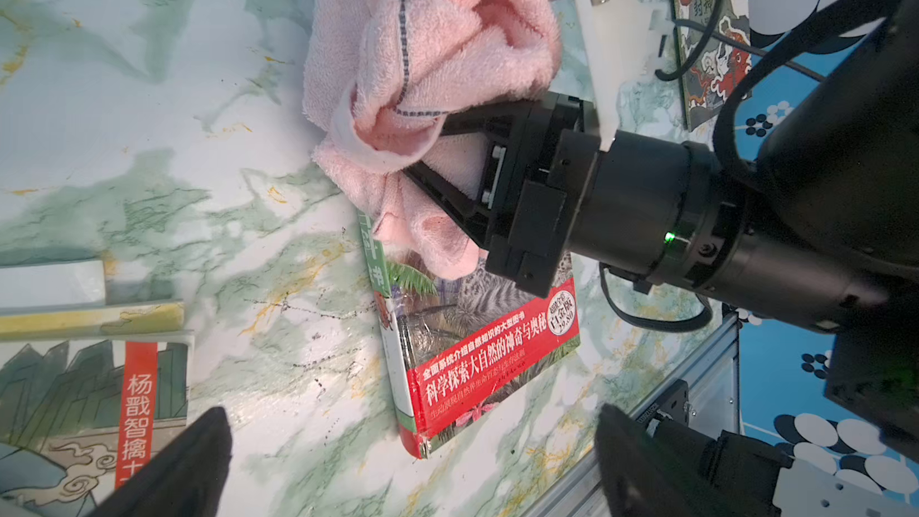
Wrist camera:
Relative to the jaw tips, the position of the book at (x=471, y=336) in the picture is higher.
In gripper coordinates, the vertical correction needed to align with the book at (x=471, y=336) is 10.8 centimeters down.
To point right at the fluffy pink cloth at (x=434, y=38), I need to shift 1.1 centimeters right and 8.0 centimeters up.
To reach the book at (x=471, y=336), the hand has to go right.
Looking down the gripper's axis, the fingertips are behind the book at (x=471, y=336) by 14.3 centimeters.
